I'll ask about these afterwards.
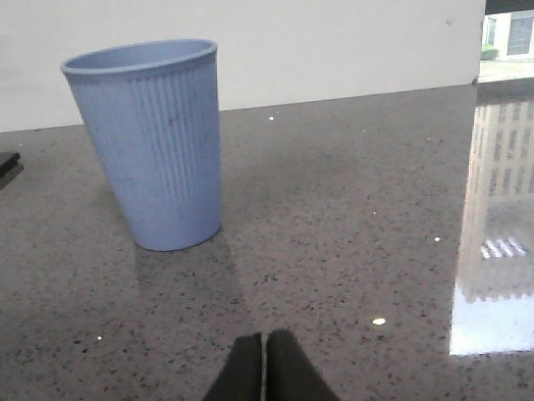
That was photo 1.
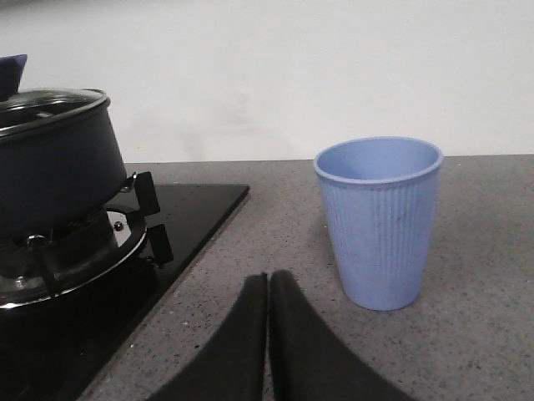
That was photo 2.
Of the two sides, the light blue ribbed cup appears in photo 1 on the left.
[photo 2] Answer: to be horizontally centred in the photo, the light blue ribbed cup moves left.
